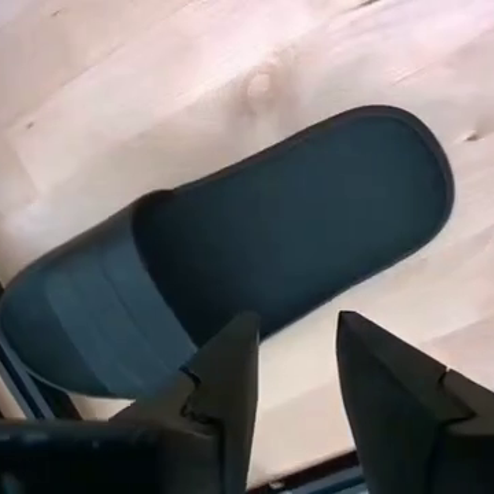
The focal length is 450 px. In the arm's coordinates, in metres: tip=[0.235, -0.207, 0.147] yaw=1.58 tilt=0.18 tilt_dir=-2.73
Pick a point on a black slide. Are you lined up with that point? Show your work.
Black slide: pixel (260, 239)
Spot straight below the gripper: (281, 244)
Error right in the picture ≈ -0.011 m
Error up in the picture ≈ 0.002 m
Picture right, in the arm's axes = (cos(yaw), sin(yaw)) = (cos(1.58), sin(1.58)) = (-0.009, 1.000)
Picture up, in the arm's axes = (-sin(yaw), cos(yaw)) = (-1.000, -0.009)
Move = error right × picture right + error up × picture up = -0.011 × (-0.009, 1.000) + 0.002 × (-1.000, -0.009) = (-0.002, -0.011) m
Target = tip + move = (0.235, -0.207) + (-0.002, -0.011) = (0.233, -0.218) m
Length of the move = √((-0.002)² + (-0.011)²) = 0.011 m
Lined up (within 0.02 m)? 0.011 < 0.02, so yes
